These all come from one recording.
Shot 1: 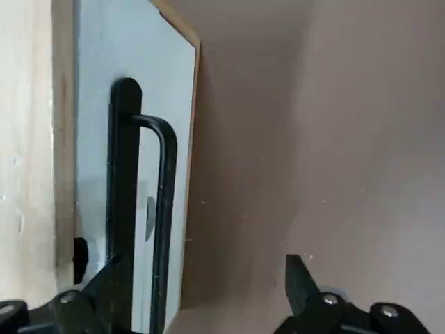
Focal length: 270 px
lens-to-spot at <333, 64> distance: 26.9 cm
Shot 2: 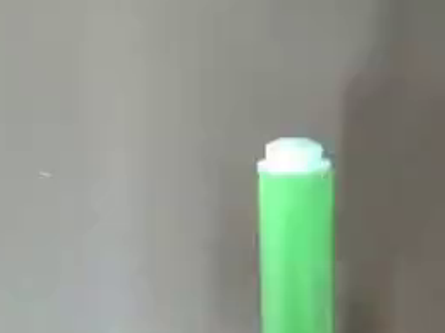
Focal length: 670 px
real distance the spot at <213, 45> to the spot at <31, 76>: 5.6 cm
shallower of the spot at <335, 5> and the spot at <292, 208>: the spot at <292, 208>
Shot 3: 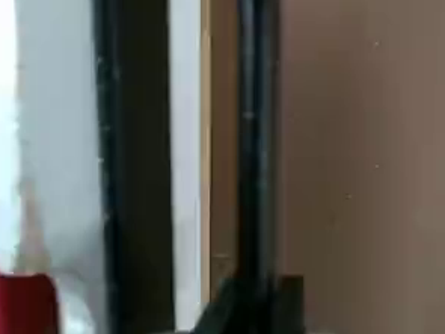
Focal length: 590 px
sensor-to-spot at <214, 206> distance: 29.0 cm
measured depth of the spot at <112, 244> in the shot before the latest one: 21.3 cm
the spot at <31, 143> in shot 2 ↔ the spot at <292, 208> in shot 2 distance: 10.8 cm
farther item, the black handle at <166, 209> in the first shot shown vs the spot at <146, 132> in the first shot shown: the spot at <146, 132> in the first shot shown
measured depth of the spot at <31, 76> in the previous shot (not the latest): 21.4 cm
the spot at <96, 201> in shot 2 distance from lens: 21.3 cm
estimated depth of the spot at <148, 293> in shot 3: 16.3 cm
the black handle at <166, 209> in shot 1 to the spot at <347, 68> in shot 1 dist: 22.9 cm
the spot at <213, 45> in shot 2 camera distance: 20.3 cm
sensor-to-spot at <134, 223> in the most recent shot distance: 15.2 cm
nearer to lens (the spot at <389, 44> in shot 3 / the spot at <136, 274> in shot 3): the spot at <136, 274> in shot 3
